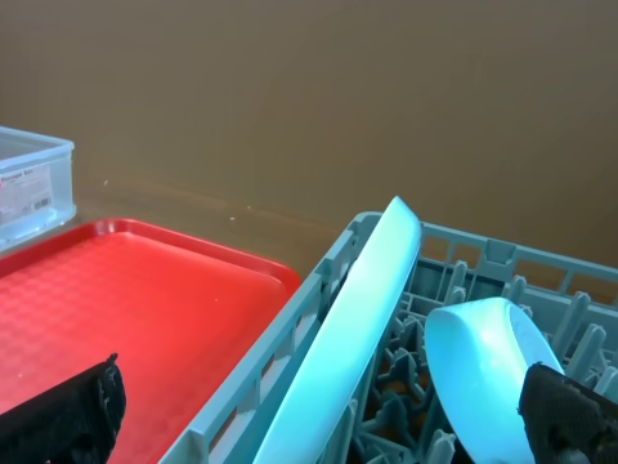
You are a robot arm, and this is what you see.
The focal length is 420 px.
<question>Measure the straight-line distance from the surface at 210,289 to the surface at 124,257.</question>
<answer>12.4 cm.</answer>
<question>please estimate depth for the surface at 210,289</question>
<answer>45.5 cm.</answer>
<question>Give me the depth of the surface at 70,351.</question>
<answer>35.2 cm.</answer>
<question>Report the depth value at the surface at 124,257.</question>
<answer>49.9 cm.</answer>
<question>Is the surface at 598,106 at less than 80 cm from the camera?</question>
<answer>Yep.</answer>
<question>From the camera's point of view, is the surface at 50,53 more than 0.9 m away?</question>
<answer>Nope.</answer>
